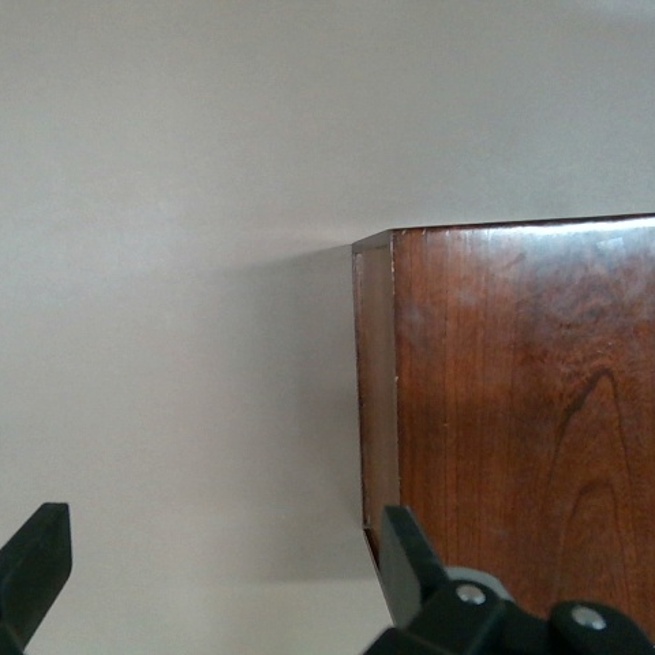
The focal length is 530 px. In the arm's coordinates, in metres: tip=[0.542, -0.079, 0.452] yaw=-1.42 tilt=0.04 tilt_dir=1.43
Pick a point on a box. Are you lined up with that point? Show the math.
Box: at (528, 411)
Where the gripper would land: (266, 356)
Offset right in the picture ≈ 0.207 m
Offset up in the picture ≈ -0.019 m
Picture right, in the arm's axes = (cos(yaw), sin(yaw)) = (cos(-1.42), sin(-1.42)) = (0.150, -0.989)
Picture up, in the arm's axes = (-sin(yaw), cos(yaw)) = (0.989, 0.150)
Move = offset right × picture right + offset up × picture up = 0.207 × (0.150, -0.989) + (-0.019) × (0.989, 0.150) = (0.012, -0.208) m
Target = tip + move = (0.542, -0.079) + (0.012, -0.208) = (0.554, -0.287) m
Length of the move = √(0.012² + (-0.208)²) = 0.208 m
Lined up (within 0.02 m)? 0.208 ≥ 0.02, so no
